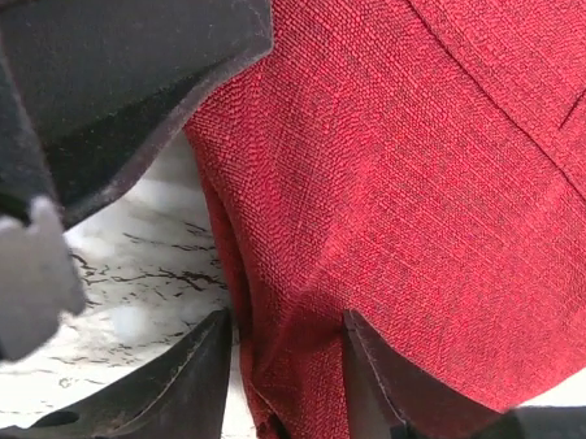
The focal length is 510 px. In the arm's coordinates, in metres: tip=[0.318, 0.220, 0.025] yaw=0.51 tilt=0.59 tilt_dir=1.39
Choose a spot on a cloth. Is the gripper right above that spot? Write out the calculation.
Cloth: at (467, 152)
Where the gripper would land: (284, 323)
Error right in the image: about 0.065 m
Error up in the image: about 0.043 m
Image right, in the arm's axes = (cos(yaw), sin(yaw)) = (cos(0.51), sin(0.51)) = (0.873, 0.488)
Image up, in the arm's axes = (-sin(yaw), cos(yaw)) = (-0.488, 0.873)
Move = error right * image right + error up * image up = 0.065 * (0.873, 0.488) + 0.043 * (-0.488, 0.873) = (0.036, 0.069) m
Goal = tip + move = (0.318, 0.220) + (0.036, 0.069) = (0.354, 0.289) m
Length of the move = sqrt(0.036^2 + 0.069^2) = 0.078 m
Lined up (within 0.02 m)? 0.078 >= 0.02, so no
